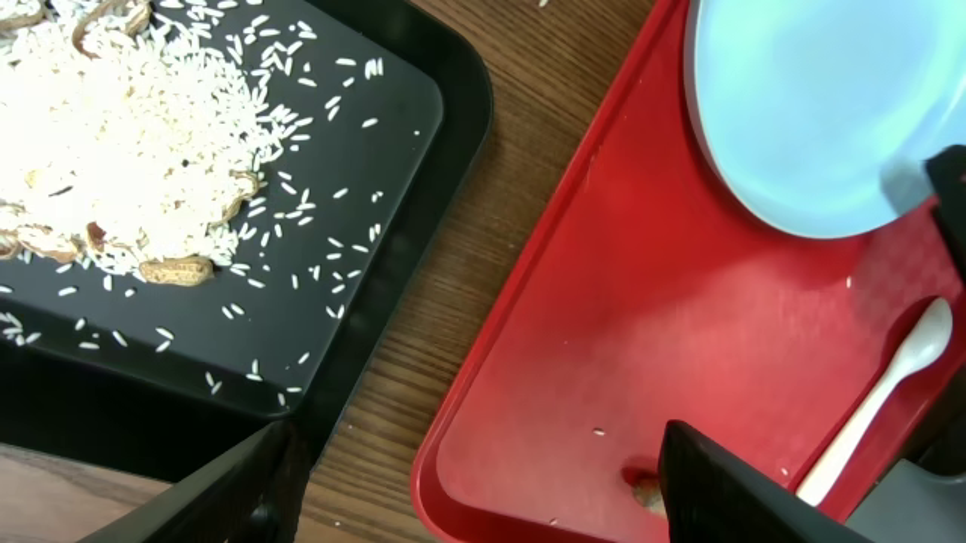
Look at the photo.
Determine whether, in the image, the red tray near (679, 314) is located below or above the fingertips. Above.
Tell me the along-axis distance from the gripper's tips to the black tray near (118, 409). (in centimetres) 7.5 centimetres.
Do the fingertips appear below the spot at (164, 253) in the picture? Yes.
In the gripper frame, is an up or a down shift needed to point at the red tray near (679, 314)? Down.
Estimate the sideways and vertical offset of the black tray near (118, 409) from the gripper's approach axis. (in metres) Left 0.142 metres, then down 0.059 metres.
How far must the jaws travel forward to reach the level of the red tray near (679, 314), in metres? 0.151 metres.
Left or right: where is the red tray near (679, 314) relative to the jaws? Right.
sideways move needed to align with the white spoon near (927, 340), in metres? Right 0.277 metres.
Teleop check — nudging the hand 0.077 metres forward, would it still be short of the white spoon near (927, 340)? Yes.
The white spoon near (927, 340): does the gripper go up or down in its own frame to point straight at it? Down.
